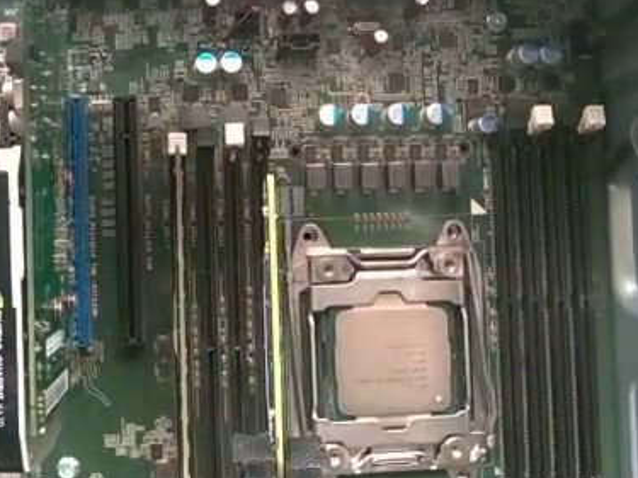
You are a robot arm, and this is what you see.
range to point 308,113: 10.2 inches
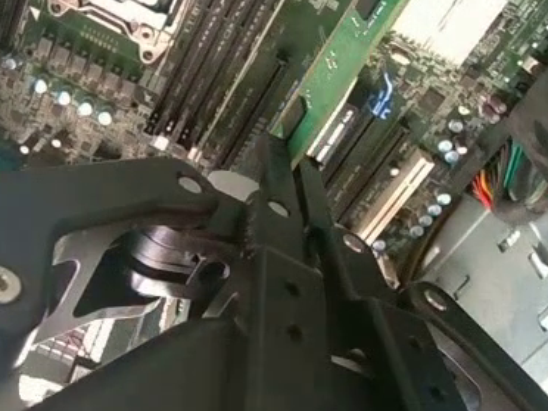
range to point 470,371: 4.4 inches
